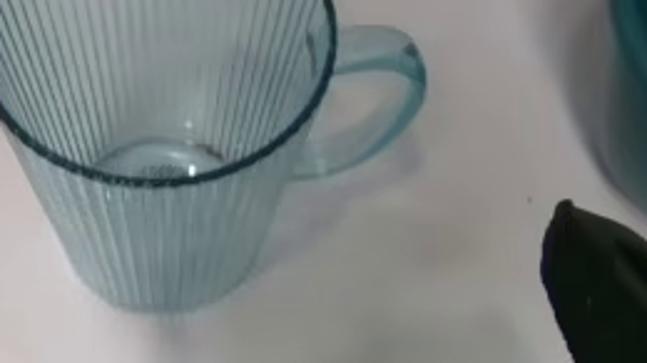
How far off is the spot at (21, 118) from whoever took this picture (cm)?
Close to 20.3 centimeters.

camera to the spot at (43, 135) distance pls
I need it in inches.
8.9 inches.

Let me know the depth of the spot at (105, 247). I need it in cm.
It's about 20.7 centimeters away.

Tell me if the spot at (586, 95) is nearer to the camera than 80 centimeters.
Yes.

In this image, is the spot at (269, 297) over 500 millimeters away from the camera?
No.

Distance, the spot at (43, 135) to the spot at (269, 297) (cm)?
About 9.4 centimeters, straight-line.

